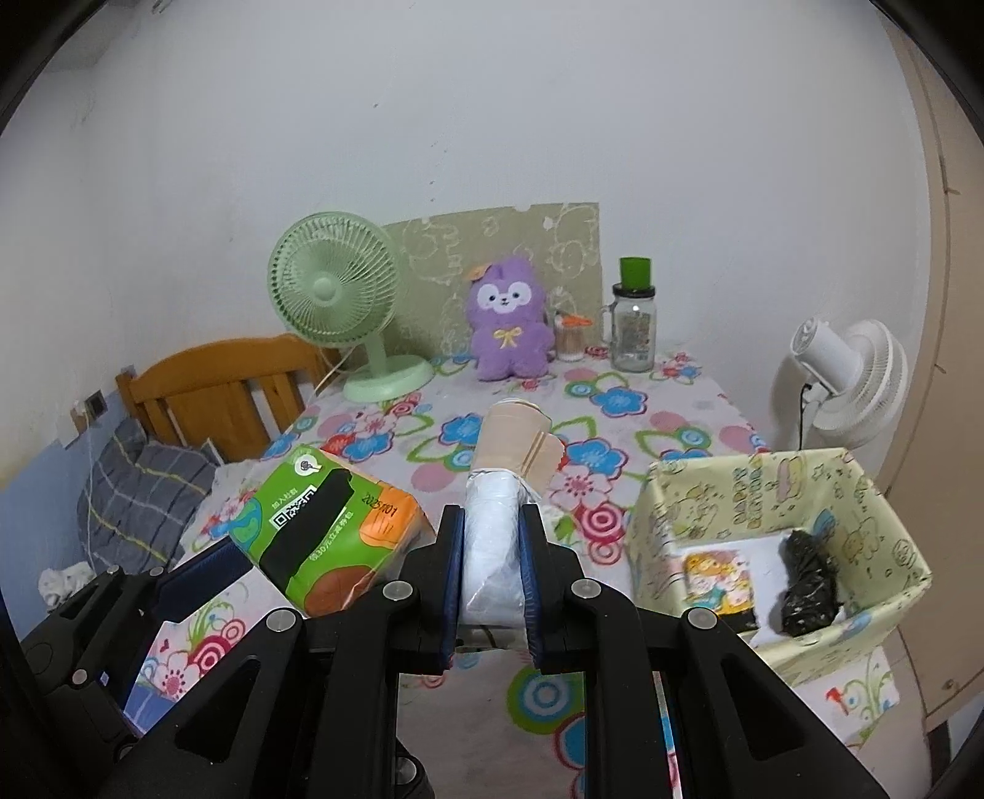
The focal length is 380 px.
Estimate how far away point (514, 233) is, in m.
0.635
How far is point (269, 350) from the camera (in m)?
0.752
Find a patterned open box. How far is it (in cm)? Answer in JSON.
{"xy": [769, 492], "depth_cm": 23.6}
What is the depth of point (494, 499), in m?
0.114
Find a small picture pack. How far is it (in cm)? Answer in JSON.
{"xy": [720, 581], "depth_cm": 21.6}
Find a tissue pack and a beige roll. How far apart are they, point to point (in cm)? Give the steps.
Tissue pack: at (345, 554), depth ≈ 11.4 cm
Beige roll: at (514, 443), depth ≈ 13.1 cm
Difference across the image ≈ 6.7 cm
Depth difference = 13.1 − 11.4 = 1.7 cm
Total distance = √(difference across the image² + depth difference²) = √(6.7² + 1.7²) = 6.9 cm
